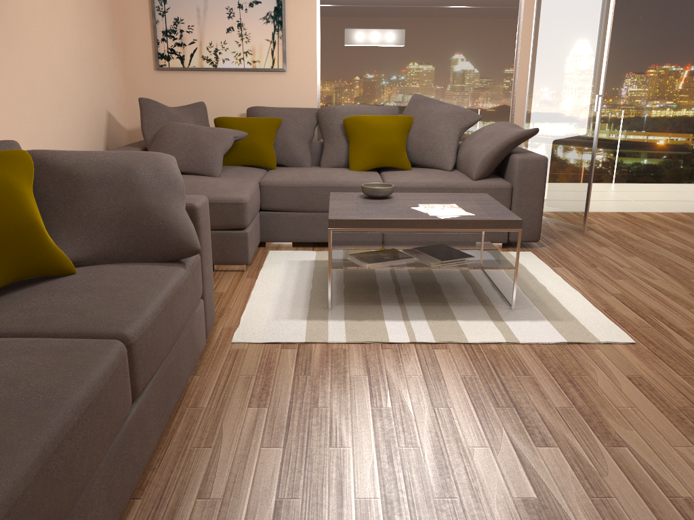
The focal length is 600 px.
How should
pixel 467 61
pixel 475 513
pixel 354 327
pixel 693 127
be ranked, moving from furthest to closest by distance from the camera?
pixel 693 127
pixel 467 61
pixel 354 327
pixel 475 513

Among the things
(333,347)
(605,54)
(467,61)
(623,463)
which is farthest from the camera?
(467,61)

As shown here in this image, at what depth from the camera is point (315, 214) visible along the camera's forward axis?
482 centimetres

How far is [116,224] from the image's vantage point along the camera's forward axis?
2503 mm

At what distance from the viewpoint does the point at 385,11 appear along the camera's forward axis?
5.79m

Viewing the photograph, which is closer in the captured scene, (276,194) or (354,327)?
(354,327)

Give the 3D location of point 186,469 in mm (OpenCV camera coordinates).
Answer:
(-560, 733, 2099)

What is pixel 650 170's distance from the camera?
31.4ft

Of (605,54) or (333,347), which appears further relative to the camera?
(605,54)

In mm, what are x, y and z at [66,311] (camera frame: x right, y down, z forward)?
(-934, 171, 2003)

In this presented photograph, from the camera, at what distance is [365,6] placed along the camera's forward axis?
18.9ft

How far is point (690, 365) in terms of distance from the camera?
2.92 metres

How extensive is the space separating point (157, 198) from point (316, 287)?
154 centimetres

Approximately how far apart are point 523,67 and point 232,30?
2.86 meters

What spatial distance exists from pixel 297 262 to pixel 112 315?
2.55m

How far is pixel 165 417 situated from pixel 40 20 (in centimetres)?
336

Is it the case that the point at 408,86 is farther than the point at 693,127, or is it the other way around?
the point at 693,127

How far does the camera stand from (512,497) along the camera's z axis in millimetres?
1974

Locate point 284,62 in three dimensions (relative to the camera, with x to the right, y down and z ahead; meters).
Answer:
(-0.60, -1.92, 5.84)

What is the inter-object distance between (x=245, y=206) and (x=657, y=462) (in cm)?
291

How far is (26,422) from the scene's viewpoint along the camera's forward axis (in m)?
1.35

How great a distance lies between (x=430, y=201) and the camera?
393 centimetres

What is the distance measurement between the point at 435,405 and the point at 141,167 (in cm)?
165
